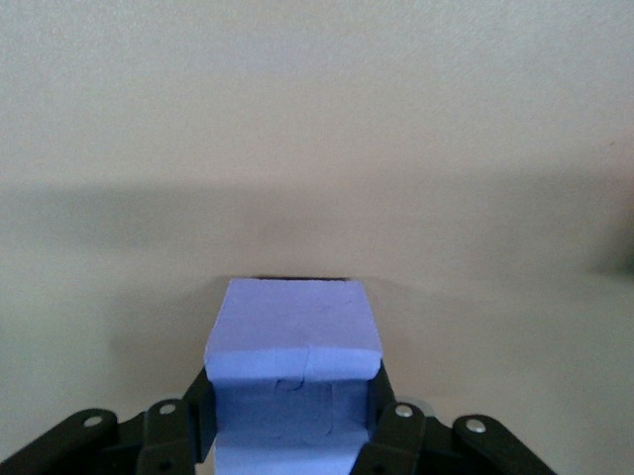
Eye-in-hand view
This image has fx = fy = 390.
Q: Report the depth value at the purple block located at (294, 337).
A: roughly 0.138 m
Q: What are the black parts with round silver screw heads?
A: They are the fingers or linkages of the gripper.
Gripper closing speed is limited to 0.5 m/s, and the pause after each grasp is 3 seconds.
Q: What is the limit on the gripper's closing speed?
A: The gripper's closing speed is limited to 0.5 m/s.
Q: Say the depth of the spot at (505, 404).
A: roughly 0.227 m
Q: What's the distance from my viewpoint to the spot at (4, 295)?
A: roughly 0.202 m
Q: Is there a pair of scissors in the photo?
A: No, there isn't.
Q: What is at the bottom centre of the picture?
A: A bluish-purple block
